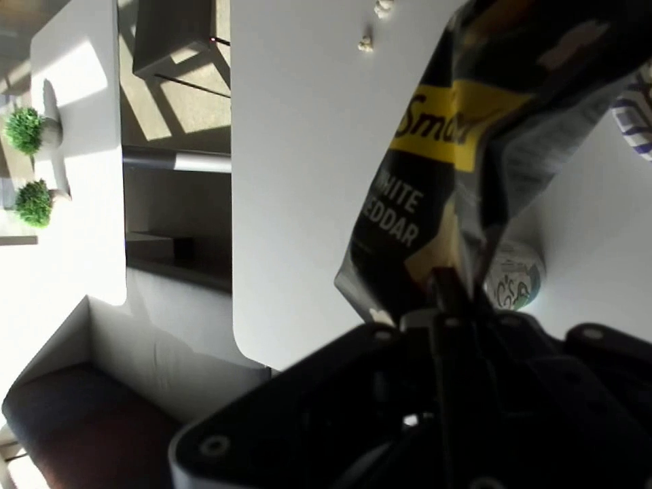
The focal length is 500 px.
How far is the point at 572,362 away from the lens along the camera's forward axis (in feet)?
0.329

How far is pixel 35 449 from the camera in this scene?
1.635 metres

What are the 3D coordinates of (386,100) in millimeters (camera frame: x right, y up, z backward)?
(67, 160, -552)

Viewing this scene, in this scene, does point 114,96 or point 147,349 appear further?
point 147,349

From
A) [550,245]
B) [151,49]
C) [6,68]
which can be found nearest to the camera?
[550,245]

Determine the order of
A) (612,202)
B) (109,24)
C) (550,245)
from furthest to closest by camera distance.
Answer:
(109,24)
(550,245)
(612,202)

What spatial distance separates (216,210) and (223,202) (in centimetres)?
6.1

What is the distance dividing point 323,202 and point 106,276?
0.862 metres

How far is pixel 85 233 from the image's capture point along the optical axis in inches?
55.52

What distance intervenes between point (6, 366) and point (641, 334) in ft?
7.777

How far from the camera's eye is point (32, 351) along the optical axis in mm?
2158

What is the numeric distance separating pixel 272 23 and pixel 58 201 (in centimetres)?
109.6

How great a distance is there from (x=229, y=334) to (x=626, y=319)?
1047 mm

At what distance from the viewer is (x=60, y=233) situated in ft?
5.232

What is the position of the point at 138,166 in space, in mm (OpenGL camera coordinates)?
(-544, 228, -1494)

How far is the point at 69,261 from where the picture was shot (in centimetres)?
153.5

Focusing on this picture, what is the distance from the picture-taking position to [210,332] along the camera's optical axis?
136.0 centimetres

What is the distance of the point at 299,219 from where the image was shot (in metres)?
0.679

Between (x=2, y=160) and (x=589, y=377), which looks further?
(x=2, y=160)

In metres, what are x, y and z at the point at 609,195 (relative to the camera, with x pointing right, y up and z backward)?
(0.222, 0.039, -0.376)

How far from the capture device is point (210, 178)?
2234 mm

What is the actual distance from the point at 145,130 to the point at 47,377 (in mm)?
1318
